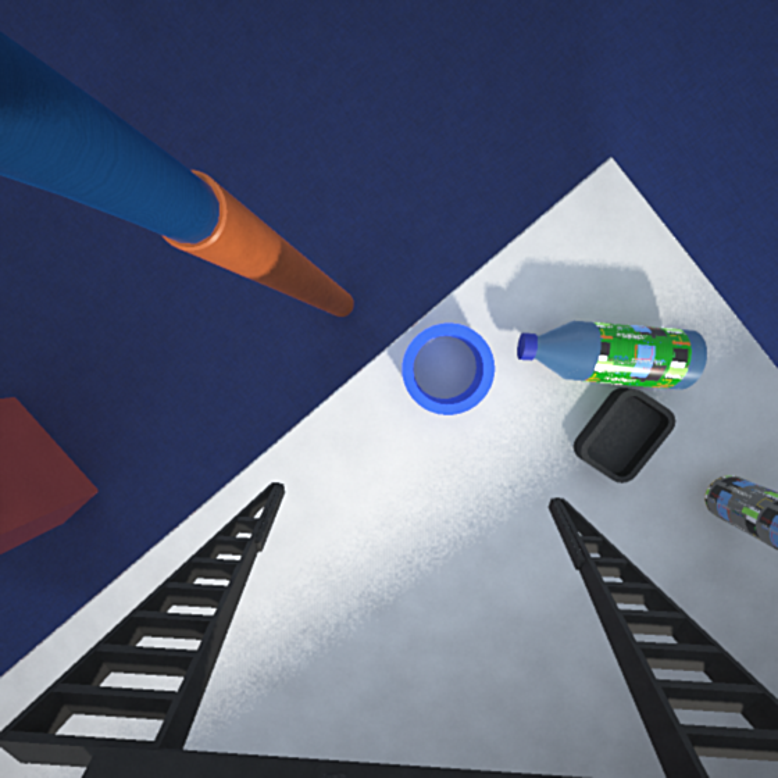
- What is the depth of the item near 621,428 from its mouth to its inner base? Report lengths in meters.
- 0.014 metres
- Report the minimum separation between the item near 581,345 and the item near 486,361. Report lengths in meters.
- 0.030 metres
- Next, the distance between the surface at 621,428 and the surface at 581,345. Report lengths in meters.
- 0.135 metres
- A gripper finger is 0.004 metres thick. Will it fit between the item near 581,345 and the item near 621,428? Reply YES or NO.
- YES
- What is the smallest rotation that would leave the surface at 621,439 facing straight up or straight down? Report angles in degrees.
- 0°
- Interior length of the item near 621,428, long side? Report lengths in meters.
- 0.086 metres
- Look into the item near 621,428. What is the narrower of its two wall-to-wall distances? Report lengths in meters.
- 0.057 metres
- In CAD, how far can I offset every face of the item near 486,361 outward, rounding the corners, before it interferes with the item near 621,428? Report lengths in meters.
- 0.130 metres
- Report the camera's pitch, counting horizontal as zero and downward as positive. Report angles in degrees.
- 83°
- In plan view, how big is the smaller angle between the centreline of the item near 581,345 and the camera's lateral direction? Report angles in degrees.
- 5°
